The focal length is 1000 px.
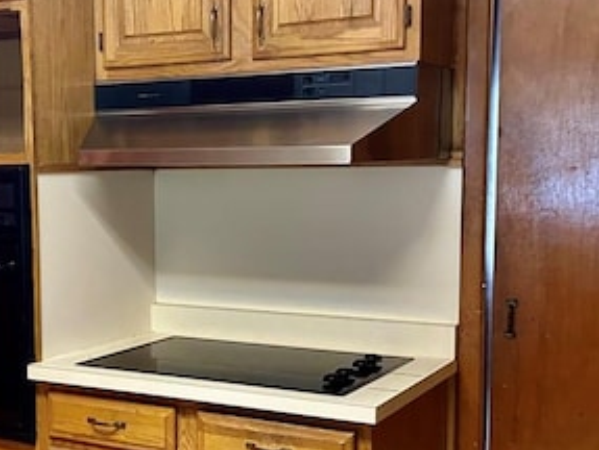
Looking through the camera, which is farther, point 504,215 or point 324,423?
point 504,215

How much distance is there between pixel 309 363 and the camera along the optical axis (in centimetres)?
270

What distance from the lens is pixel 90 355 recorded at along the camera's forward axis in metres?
2.76

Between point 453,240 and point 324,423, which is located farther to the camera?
point 453,240

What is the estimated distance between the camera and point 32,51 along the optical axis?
2.57 metres

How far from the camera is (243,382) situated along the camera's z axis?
2.45m

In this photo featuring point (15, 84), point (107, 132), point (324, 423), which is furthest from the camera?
point (15, 84)

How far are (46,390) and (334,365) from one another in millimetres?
775

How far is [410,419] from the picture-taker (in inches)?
98.3

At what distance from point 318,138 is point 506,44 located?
0.65 m

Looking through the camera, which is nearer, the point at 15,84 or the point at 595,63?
the point at 595,63

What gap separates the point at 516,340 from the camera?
2.75 m

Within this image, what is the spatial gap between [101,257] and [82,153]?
0.38 m

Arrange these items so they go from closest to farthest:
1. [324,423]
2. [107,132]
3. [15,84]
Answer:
[324,423], [107,132], [15,84]

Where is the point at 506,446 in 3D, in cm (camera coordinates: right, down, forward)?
(55, 60, 277)

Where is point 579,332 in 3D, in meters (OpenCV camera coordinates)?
(0.72, 0.28, 2.69)

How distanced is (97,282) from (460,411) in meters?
1.08

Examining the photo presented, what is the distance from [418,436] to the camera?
2.57 metres

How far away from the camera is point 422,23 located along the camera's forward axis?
8.04 feet

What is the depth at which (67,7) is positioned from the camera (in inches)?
106

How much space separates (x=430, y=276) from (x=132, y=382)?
2.89ft

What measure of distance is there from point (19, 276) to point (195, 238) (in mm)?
660

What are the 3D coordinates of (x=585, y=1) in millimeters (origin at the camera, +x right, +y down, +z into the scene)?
(704, -556, 2652)
